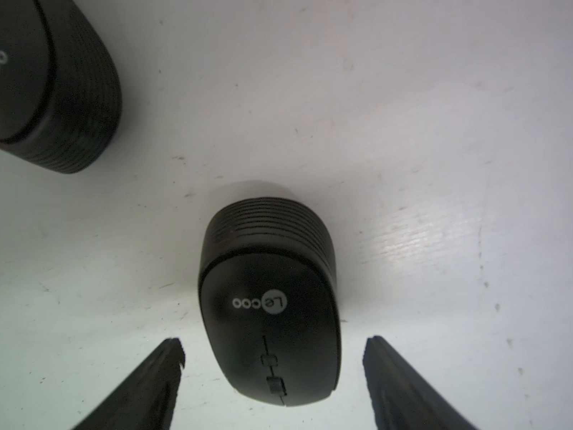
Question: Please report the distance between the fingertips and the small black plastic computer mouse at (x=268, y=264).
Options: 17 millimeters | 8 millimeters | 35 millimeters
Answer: 35 millimeters

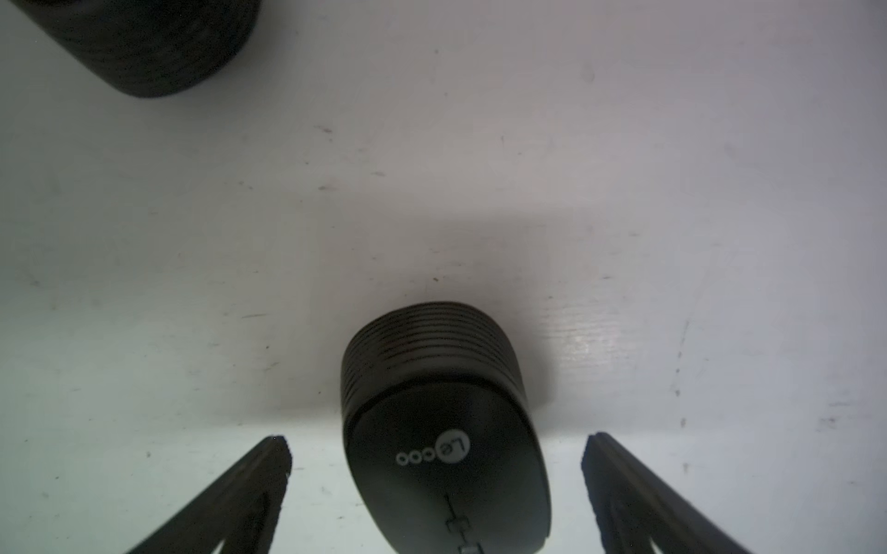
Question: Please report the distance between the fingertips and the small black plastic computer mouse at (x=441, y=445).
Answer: 13 millimeters

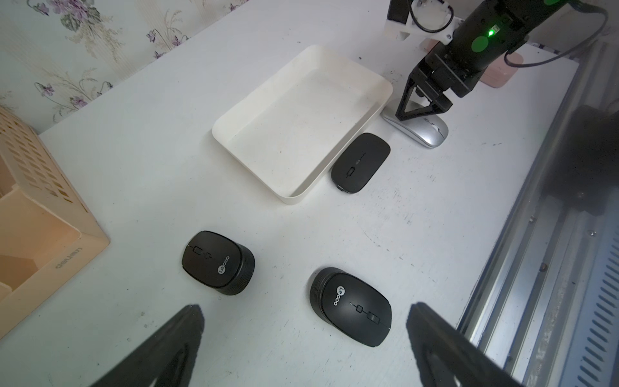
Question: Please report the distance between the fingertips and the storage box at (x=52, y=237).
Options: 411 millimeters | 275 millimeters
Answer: 411 millimeters

